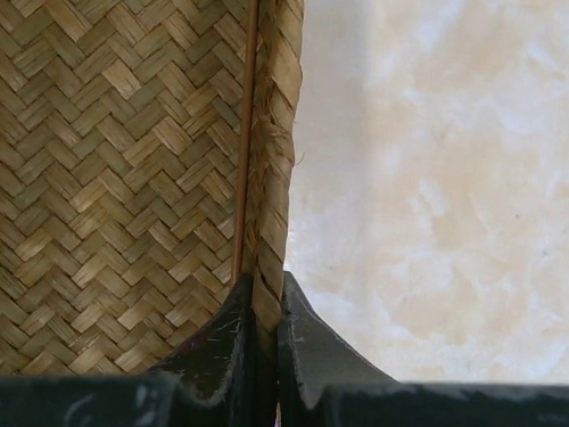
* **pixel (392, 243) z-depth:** 17.5 cm
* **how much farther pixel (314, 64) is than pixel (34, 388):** 12.6 cm
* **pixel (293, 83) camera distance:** 9.5 cm
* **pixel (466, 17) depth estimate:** 17.0 cm
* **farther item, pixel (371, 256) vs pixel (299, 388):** pixel (371, 256)
